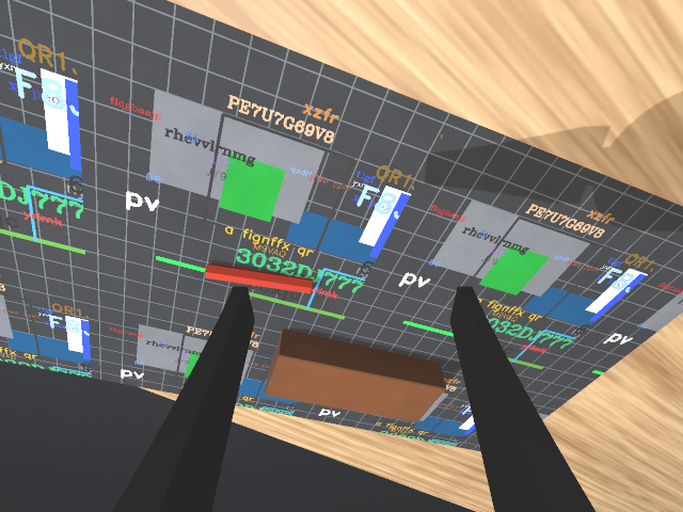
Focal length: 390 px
Comparing how far the block at (352,377) and the point at (366,458) are from the camera, the farther is the point at (366,458).
Ranking the point at (473,284) and the point at (205,202) by depth, the farther comes out as the point at (473,284).
From where the picture was taken, the point at (316,202) is about 210 mm away.
